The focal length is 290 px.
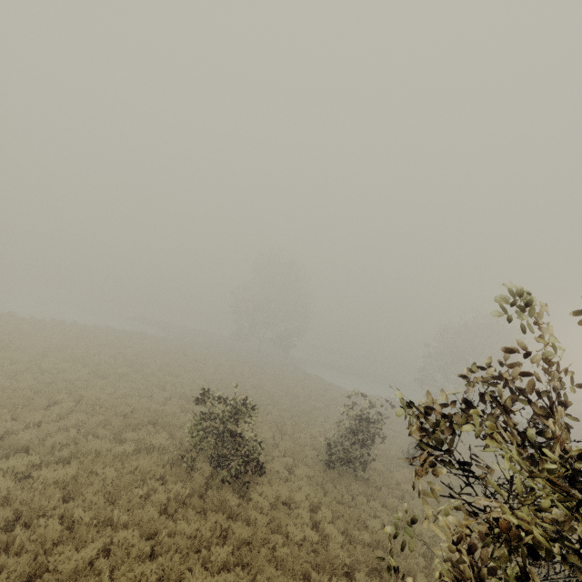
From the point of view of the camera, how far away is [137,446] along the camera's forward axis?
424 inches

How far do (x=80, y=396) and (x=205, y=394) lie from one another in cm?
720

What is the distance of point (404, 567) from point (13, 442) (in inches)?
472

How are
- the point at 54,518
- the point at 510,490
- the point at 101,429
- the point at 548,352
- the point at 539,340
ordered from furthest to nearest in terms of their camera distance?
the point at 101,429 > the point at 54,518 > the point at 510,490 > the point at 539,340 > the point at 548,352

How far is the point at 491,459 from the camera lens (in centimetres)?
2394

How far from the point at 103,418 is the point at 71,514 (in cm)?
506

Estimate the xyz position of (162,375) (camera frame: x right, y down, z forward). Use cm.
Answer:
(-876, 573, 1981)

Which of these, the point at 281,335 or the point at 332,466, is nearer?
the point at 332,466

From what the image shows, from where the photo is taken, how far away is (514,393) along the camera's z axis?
3.28 meters

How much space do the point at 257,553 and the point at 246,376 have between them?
21.5 m

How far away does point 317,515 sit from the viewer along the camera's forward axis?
9727 millimetres

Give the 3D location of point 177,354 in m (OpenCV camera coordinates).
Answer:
(-10.93, 6.10, 28.09)

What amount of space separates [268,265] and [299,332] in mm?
12619

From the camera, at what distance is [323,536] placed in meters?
8.98

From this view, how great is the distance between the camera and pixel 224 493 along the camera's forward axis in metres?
8.91

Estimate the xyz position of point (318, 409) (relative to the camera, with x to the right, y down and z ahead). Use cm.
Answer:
(218, 934, 2291)

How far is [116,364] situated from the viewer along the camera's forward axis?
784 inches

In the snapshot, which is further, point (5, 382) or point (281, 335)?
point (281, 335)

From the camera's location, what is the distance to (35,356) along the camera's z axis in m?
16.6

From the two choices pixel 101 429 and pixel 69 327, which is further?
pixel 69 327

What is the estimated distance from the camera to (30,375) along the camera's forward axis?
44.4 ft

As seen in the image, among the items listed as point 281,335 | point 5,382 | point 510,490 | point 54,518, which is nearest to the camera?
point 510,490
